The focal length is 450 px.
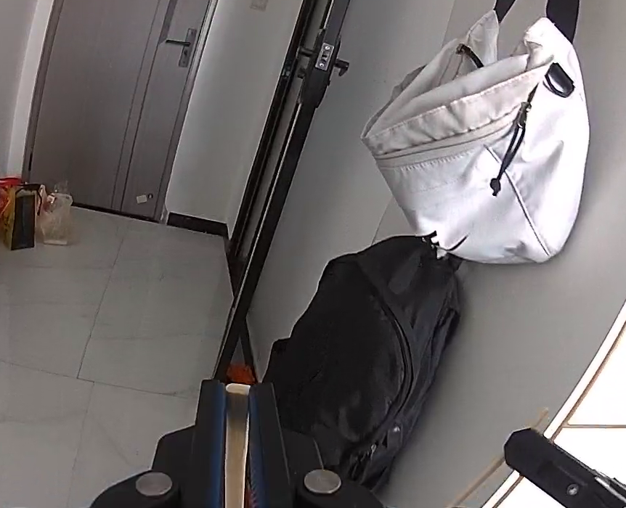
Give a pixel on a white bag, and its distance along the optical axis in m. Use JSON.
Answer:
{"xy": [489, 155], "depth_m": 0.369}

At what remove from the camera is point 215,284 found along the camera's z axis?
196.8 centimetres

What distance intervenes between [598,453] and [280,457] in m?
0.606

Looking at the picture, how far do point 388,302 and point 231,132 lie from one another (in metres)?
2.027

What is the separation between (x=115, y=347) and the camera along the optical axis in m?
1.305

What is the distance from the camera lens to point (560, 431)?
410mm

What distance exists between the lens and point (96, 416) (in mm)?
1015

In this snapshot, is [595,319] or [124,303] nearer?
[595,319]

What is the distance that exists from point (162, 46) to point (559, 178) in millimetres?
2220

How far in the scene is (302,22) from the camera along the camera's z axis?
1.955 meters

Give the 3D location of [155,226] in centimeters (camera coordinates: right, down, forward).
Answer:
(-85.6, -16.1, 235.5)

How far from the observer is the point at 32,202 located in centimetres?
160.0

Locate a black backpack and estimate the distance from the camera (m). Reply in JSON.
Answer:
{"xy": [373, 358], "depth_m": 0.510}

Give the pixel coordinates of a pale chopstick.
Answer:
(237, 489)

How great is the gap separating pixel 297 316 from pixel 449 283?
0.682m

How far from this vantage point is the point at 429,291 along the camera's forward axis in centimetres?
54.4

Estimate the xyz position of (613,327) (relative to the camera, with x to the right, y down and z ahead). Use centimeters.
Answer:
(29.1, 6.1, 35.5)

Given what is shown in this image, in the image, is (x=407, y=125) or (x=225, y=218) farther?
(x=225, y=218)

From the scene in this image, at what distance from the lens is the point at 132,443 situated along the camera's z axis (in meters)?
0.987
